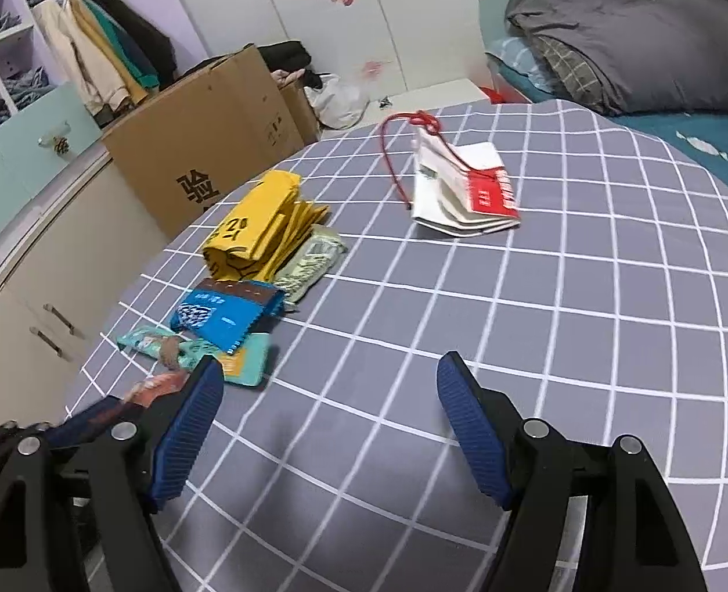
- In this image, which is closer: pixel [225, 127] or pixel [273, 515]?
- Pretty sure it's pixel [273, 515].
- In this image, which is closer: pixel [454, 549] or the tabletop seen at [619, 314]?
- Pretty sure it's pixel [454, 549].
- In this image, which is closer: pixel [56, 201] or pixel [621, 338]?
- Pretty sure it's pixel [621, 338].
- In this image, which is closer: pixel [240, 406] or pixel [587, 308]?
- Pretty sure it's pixel [587, 308].
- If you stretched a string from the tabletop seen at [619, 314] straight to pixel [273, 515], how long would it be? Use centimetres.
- I get 18.6 cm.
